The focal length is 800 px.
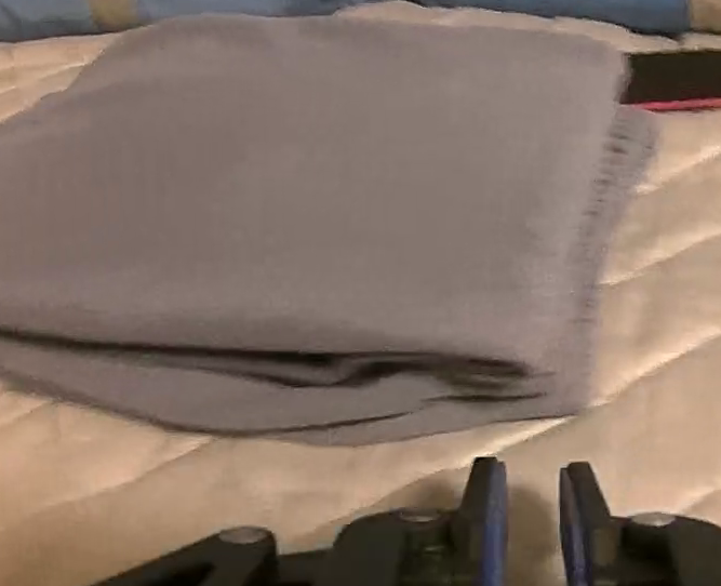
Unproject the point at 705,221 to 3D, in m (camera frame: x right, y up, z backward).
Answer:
(0.122, 0.026, -0.268)

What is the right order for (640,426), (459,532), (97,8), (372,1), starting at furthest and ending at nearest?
1. (97,8)
2. (372,1)
3. (640,426)
4. (459,532)

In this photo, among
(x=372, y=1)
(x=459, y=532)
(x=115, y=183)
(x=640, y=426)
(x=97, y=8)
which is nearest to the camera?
(x=459, y=532)

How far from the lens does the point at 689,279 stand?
0.796ft

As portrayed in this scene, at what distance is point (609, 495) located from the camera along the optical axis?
178 millimetres

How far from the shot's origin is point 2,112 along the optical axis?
47.2 centimetres

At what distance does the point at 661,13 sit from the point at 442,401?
0.950 feet

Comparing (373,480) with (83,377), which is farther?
(83,377)

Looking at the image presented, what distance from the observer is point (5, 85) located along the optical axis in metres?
0.506

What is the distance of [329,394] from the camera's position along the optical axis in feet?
0.663

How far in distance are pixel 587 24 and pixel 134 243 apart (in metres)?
0.283

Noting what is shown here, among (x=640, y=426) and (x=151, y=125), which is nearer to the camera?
(x=640, y=426)

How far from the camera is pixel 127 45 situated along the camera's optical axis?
0.392 meters

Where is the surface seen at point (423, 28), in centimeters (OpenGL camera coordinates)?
(2.3, 10.7, -31.5)

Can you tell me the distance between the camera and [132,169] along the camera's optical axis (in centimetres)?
27.4

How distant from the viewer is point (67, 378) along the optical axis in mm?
228

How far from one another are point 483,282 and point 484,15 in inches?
10.99

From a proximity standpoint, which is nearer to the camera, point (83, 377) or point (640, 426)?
point (640, 426)

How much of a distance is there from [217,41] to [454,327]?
0.225m

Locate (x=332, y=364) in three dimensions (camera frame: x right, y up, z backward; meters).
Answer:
(-0.007, -0.018, -0.199)

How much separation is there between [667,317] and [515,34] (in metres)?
0.133

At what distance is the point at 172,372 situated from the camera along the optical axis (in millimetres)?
216

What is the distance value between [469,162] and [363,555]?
0.164 m
